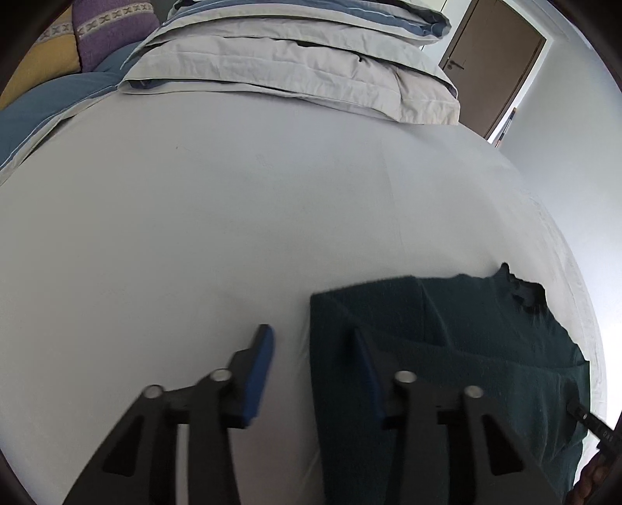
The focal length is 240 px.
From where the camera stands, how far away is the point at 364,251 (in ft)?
0.579

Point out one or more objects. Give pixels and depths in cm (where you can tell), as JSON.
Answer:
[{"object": "brown door", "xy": [498, 66]}, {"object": "sweater", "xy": [465, 349], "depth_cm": 13.8}]

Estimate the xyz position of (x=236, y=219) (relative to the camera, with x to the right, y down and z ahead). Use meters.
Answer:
(-0.054, -0.036, 0.163)

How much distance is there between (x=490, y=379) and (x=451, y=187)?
0.924ft

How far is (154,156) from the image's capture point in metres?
0.184

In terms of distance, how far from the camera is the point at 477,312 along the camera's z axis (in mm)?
163

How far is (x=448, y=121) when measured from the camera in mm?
342

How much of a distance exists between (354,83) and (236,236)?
0.367 m

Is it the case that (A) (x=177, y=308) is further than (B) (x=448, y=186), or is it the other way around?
(B) (x=448, y=186)

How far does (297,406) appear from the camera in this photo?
4.21 inches

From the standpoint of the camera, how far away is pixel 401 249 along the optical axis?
18.9cm

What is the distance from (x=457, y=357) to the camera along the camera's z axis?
0.124 metres

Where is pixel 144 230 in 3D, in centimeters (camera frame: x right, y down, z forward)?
(-11.8, -2.7, 13.9)

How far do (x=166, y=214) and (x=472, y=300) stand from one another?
0.832 feet

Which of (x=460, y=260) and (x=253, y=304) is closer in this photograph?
(x=253, y=304)

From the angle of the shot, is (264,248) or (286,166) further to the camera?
(286,166)

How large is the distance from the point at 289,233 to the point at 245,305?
6.3 centimetres

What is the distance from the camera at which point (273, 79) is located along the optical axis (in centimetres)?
30.9
